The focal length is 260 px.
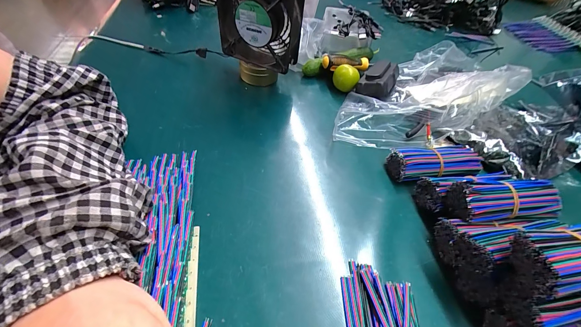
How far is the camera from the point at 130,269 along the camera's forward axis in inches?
6.76

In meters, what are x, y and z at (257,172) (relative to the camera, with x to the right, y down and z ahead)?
(-0.040, 0.011, 0.317)

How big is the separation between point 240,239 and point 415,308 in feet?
0.565

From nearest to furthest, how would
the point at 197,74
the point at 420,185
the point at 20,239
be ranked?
the point at 20,239 < the point at 420,185 < the point at 197,74

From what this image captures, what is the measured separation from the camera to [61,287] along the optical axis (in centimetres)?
14.5

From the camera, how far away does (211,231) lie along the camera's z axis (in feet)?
0.856

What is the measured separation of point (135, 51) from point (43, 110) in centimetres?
27.7

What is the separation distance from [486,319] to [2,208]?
36.5 cm

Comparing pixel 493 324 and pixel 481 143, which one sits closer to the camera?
pixel 493 324

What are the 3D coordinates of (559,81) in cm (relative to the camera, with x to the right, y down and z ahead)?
(29.0, -8.8, 27.8)

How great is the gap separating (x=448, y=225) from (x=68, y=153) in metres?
0.340

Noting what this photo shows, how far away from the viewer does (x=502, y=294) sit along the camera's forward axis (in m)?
0.210

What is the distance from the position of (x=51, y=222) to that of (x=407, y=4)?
2.746 feet

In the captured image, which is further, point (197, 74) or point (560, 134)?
point (197, 74)

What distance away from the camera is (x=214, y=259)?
0.242 m

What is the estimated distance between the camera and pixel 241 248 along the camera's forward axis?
0.826 ft

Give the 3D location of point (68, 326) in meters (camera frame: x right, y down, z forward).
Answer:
(-0.106, 0.078, 0.123)

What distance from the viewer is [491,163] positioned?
1.099 ft

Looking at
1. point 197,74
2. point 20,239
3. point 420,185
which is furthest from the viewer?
point 197,74

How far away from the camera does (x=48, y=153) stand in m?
0.193

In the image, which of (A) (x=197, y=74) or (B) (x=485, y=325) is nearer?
(B) (x=485, y=325)

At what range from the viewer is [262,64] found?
41.5 cm

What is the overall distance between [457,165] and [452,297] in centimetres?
14.9
